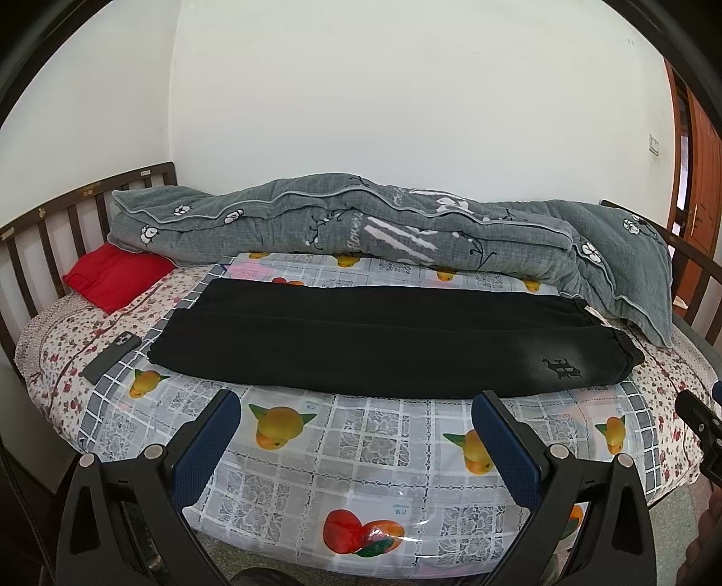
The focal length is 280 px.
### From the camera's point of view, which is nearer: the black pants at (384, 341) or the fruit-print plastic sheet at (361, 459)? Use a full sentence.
When the black pants at (384, 341) and the fruit-print plastic sheet at (361, 459) are compared by distance to the camera, the closer is the fruit-print plastic sheet.

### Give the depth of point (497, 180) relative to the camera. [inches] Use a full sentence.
Relative to the camera, point (497, 180) sits at a depth of 30.6 inches.

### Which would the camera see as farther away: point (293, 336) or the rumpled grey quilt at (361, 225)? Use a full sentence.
Checking point (293, 336) against the rumpled grey quilt at (361, 225), the farther from the camera turns out to be the rumpled grey quilt at (361, 225).

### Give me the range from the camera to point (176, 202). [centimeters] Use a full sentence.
The depth of point (176, 202) is 74.9 centimeters.

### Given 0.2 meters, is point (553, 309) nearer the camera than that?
No

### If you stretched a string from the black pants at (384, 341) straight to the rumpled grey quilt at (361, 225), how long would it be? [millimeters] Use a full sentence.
Measured point to point, the black pants at (384, 341) and the rumpled grey quilt at (361, 225) are 345 millimeters apart.

